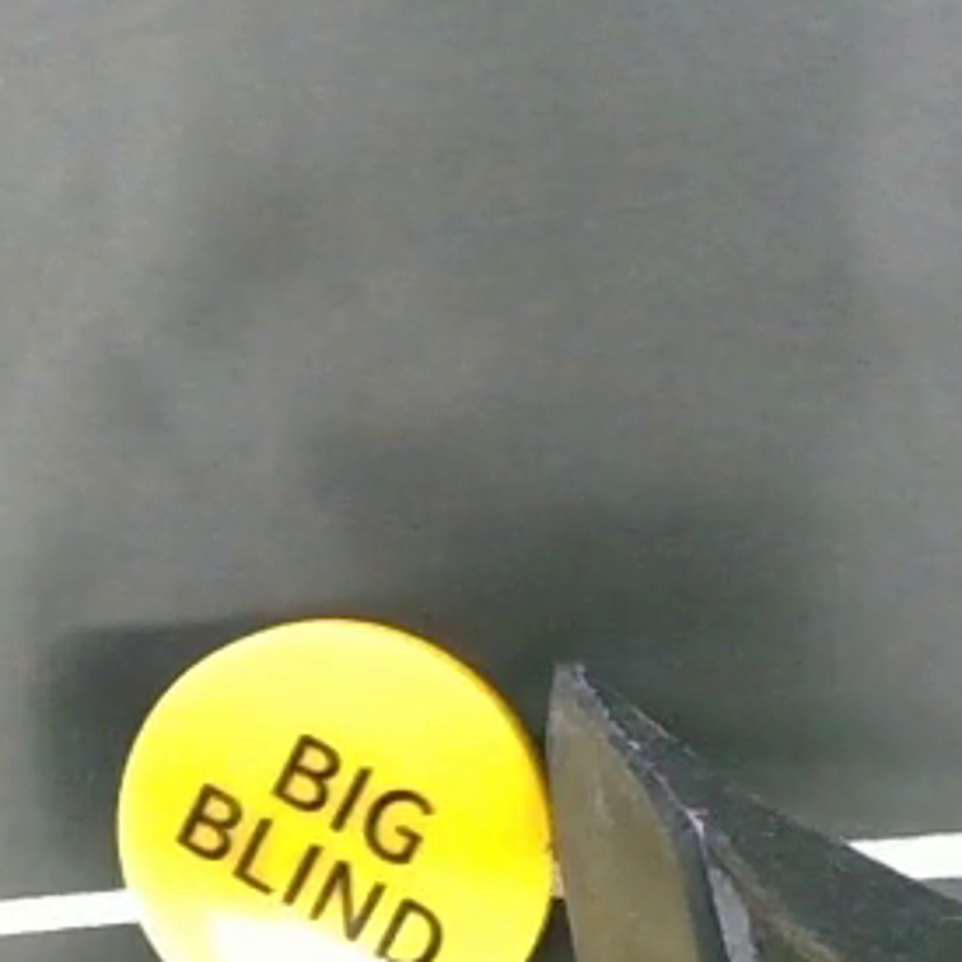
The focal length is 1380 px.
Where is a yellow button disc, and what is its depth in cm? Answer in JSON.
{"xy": [330, 813], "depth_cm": 14.7}
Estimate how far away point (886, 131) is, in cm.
14.0
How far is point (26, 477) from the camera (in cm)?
16.7
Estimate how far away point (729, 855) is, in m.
0.095
